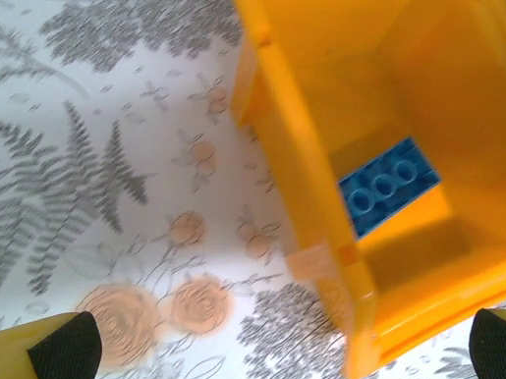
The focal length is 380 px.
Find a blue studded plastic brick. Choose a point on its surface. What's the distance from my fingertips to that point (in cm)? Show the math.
Where the fingertips would meet: at (283, 329), depth ≈ 9.4 cm
Blue studded plastic brick: at (376, 190), depth ≈ 20.3 cm
Forward = object depth - fingertip depth = 20.3 - 9.4 = 10.9 cm
Right of the fingertips ≈ 5.1 cm
Down from the fingertips ≈ -3.3 cm
Straight-line distance = √(forward² + right² + down²) = √(10.9² + 5.1² + (-3.3)²) = 12.5 cm
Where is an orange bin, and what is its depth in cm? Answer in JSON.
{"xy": [372, 51], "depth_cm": 25.0}
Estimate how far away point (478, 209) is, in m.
0.211
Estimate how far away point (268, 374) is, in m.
0.192
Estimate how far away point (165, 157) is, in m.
0.210
